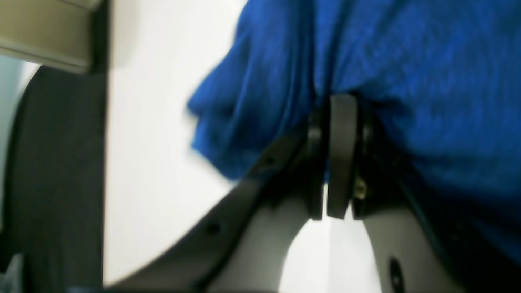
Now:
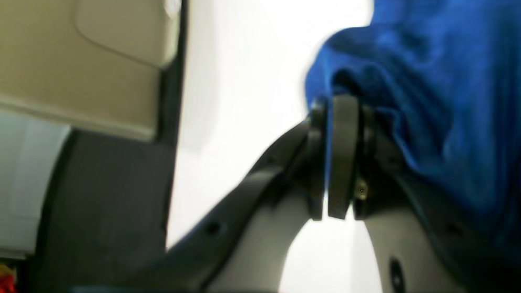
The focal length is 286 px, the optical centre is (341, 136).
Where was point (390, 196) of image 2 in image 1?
on the gripper
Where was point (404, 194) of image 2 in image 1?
on the gripper
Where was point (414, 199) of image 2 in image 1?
on the gripper
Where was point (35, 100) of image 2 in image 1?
out of view
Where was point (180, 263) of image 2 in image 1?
on the gripper
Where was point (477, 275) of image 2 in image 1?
on the gripper
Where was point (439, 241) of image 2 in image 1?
on the gripper
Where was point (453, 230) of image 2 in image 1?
on the gripper
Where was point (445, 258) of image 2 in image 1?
on the gripper
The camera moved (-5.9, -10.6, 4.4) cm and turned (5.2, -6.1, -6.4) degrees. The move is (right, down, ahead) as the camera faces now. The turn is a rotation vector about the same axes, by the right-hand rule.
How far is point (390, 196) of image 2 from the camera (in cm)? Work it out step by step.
Same point in image 1: it moves with the camera, so can't triangulate
Depth ~ 8.3 cm
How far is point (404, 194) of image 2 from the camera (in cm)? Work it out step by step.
Same point in image 1: it moves with the camera, so can't triangulate
Depth ~ 7.5 cm
